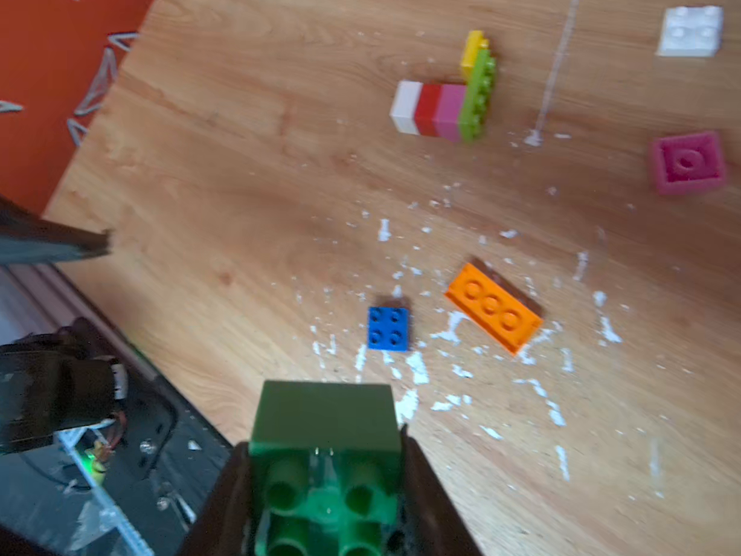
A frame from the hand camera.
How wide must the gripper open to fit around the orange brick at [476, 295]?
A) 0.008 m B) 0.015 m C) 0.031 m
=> C
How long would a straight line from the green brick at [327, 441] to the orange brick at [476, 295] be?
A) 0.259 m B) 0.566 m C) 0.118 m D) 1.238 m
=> A
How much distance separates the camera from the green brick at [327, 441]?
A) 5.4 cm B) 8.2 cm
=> B
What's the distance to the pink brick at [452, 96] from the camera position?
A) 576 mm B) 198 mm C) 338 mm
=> C
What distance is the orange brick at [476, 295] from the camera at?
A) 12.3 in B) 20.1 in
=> A
